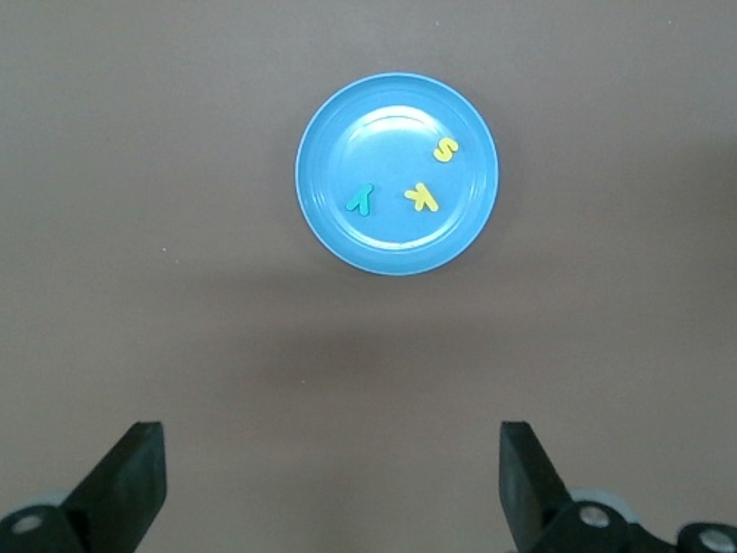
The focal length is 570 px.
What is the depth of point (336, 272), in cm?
59.0
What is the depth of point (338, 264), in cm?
58.9
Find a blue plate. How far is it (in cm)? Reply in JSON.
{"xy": [397, 157], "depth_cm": 56.9}
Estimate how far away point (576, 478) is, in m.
0.617
